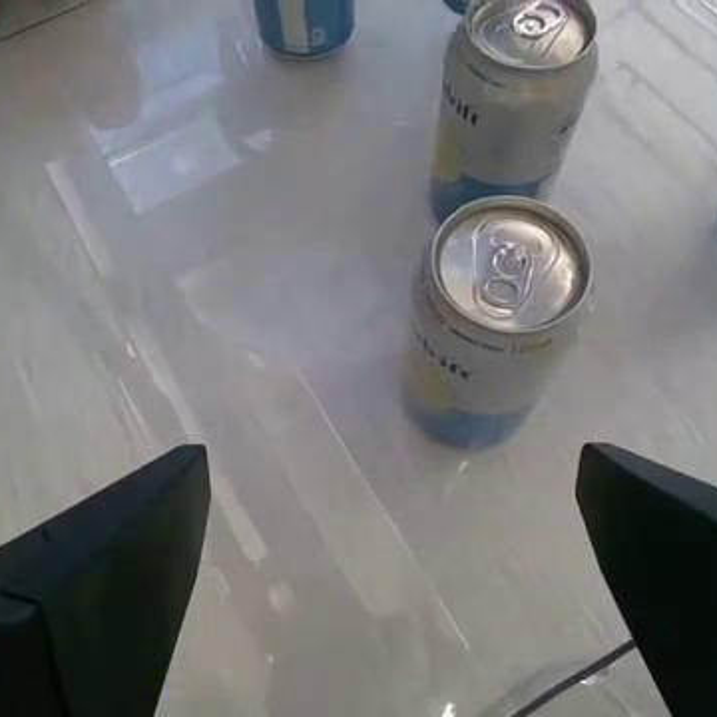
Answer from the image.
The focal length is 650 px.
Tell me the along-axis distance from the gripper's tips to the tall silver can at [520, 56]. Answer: Roughly 19.3 cm ahead of the tips.
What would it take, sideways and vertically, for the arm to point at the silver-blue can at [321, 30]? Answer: Shift 2.2 cm left and 10.8 cm up.
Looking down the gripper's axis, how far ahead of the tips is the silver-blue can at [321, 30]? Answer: 35.9 cm more.
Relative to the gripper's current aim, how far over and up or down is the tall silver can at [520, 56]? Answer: Correction is 6.4 cm right and 7.9 cm up.
